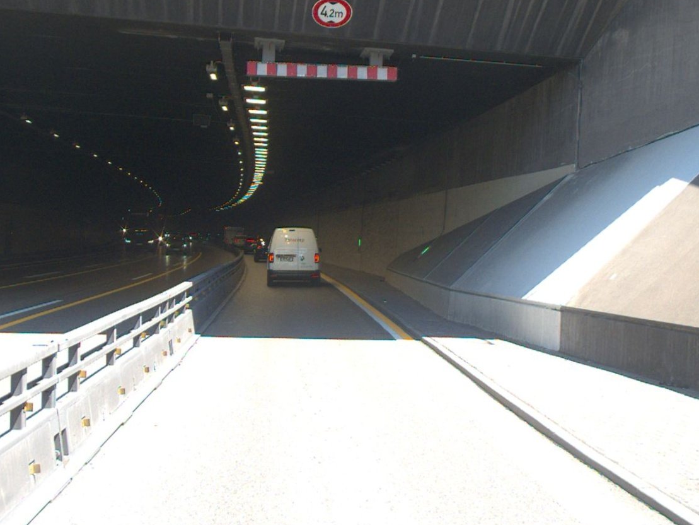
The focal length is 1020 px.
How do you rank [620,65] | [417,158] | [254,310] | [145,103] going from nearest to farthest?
[620,65]
[254,310]
[145,103]
[417,158]

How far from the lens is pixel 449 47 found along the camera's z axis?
767 inches

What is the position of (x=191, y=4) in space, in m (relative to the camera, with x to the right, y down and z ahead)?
(-2.89, -4.51, 18.51)

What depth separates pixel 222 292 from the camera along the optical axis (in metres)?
22.8

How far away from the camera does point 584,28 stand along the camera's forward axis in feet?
62.7

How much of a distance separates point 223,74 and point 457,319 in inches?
333

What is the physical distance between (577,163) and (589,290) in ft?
19.5

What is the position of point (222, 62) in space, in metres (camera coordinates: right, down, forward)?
(-2.77, -4.17, 22.10)

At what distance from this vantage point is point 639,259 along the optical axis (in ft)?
46.2

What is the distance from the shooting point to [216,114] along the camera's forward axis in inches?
1233

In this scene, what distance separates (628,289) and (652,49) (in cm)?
622

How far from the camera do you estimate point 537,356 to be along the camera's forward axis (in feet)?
45.6

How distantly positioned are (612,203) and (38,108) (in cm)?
2167

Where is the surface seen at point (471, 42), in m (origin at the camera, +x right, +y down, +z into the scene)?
(2.32, -3.97, 19.36)

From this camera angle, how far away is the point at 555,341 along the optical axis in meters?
15.0

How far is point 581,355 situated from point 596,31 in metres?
7.62

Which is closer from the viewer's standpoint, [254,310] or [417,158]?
[254,310]

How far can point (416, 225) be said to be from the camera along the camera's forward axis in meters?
35.9

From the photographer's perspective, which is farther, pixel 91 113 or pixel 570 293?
pixel 91 113

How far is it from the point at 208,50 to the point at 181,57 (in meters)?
1.21

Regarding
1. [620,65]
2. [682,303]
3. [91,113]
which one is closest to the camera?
[682,303]

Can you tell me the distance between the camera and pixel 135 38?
2026 cm

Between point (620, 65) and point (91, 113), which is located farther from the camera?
point (91, 113)
